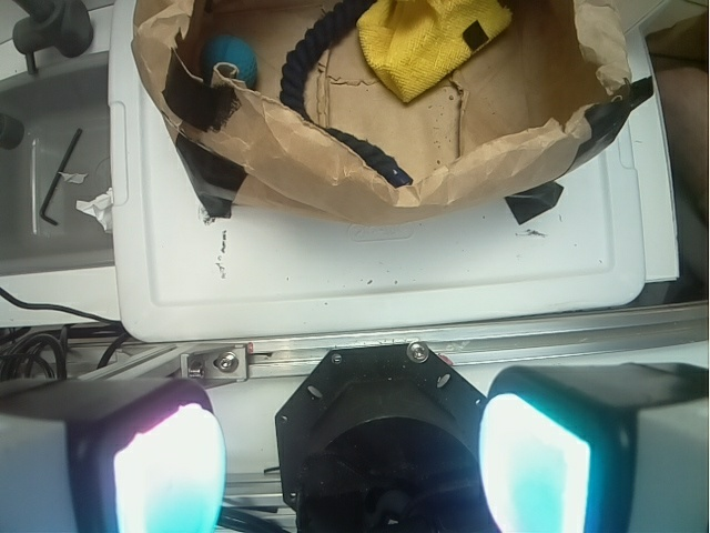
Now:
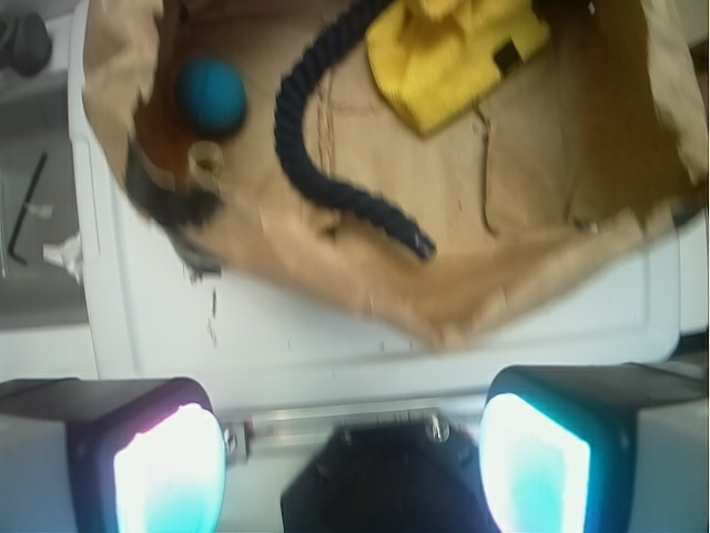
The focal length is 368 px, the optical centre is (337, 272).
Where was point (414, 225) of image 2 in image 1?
[393, 161]
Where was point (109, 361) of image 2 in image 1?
[129, 291]
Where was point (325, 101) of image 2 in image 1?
[323, 75]
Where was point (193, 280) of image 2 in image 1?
[207, 221]
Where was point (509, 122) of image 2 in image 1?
[479, 91]
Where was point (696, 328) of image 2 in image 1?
[660, 275]
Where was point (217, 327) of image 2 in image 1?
[226, 261]
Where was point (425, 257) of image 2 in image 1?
[401, 184]
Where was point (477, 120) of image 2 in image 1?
[452, 90]
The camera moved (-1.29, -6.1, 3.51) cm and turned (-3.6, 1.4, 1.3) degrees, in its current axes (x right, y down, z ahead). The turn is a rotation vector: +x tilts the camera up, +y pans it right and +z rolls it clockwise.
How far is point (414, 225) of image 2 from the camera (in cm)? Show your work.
Match in image 1: (393, 161)
Lens distortion: small
Corrected for the turn = (393, 161) rotated by (3.6, -1.4, -1.3) degrees = (382, 135)
Shift in y = 135 - 225 = -90 px
Pixels from centre = 135 - 272 = -137 px
Depth = (focal length · move down - pixels from centre · move ahead) / shift = (368 · (-6.1) - (-137) · 3.51) / (-90) = (-2244.8 - (-480.87)) / (-90) = -1763.93 / (-90) = 19.6 cm
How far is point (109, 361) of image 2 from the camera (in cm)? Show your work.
Match in image 1: (129, 291)
Lens distortion: too large to triangulate
Depth ≈ 25.4 cm
